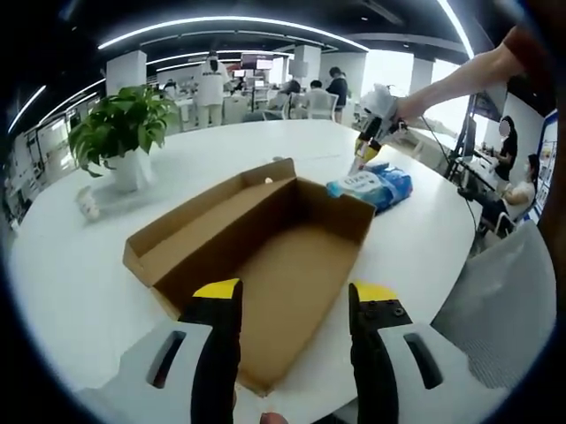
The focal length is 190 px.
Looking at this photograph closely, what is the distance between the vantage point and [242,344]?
178mm

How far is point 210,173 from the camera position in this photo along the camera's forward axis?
50.8cm

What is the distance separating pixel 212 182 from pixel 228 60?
6.62 m

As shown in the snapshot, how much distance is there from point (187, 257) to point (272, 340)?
0.14 m

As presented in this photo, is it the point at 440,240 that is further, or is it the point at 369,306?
the point at 440,240

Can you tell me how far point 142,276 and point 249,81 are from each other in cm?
378.7

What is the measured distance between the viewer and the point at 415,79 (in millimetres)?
3378

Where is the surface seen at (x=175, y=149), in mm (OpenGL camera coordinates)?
(-494, 237, -669)

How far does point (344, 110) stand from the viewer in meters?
3.92

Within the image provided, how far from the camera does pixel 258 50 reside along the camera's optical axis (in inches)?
196.29

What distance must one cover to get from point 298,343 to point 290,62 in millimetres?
4252

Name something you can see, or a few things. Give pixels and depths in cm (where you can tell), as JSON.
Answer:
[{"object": "box", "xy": [265, 247], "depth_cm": 31.0}, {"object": "green plant", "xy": [124, 124]}, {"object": "pack", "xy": [372, 185], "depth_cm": 38.0}]

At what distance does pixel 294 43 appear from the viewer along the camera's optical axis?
4.74m

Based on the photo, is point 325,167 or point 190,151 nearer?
point 325,167

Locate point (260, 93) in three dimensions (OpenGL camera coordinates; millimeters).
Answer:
(-590, 2171, -3145)

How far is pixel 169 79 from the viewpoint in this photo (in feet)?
13.34

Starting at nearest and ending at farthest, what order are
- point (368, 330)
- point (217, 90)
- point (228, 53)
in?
point (368, 330) → point (217, 90) → point (228, 53)

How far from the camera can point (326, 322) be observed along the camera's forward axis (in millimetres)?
213
